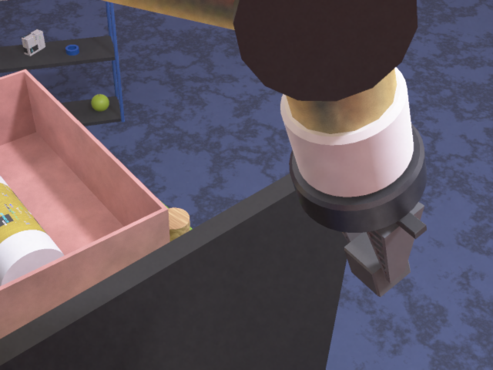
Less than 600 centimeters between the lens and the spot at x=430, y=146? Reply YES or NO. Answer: YES
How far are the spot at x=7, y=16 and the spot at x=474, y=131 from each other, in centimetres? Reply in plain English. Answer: Roughly 227 centimeters.
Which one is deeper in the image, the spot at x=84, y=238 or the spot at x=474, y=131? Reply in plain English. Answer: The spot at x=474, y=131 lies farther out.
